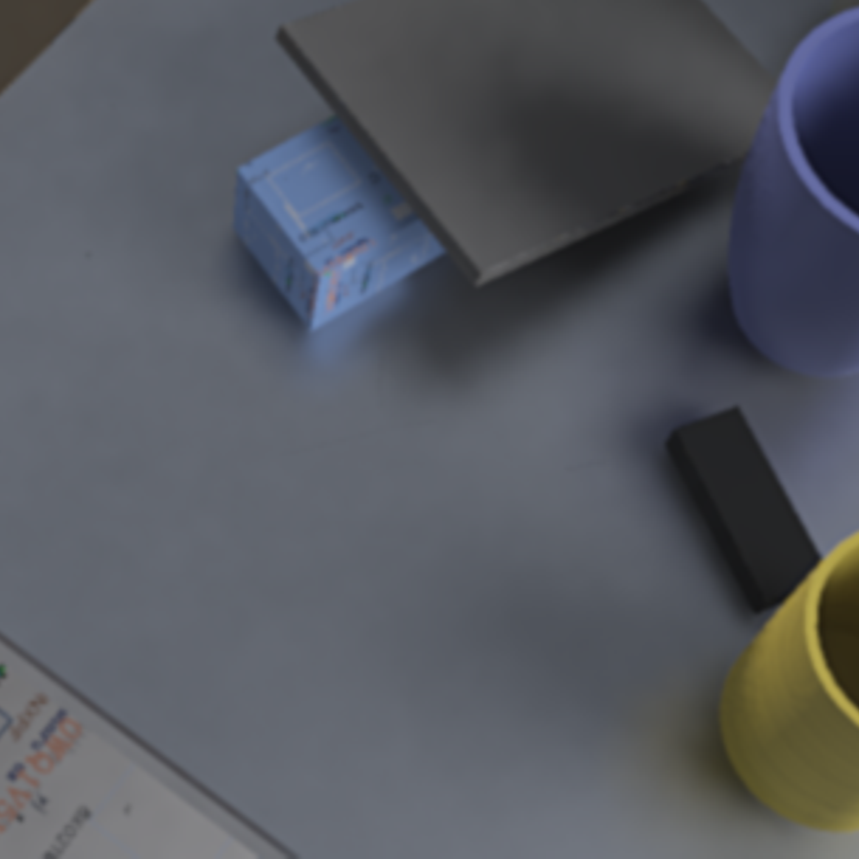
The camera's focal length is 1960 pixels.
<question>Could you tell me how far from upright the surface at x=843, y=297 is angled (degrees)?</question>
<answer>3</answer>
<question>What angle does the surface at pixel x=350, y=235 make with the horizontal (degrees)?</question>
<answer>1</answer>
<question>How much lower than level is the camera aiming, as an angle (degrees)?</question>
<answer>65</answer>
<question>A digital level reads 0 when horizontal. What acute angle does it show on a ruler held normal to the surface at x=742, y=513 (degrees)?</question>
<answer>89</answer>
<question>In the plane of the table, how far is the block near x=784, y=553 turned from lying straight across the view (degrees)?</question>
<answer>66</answer>
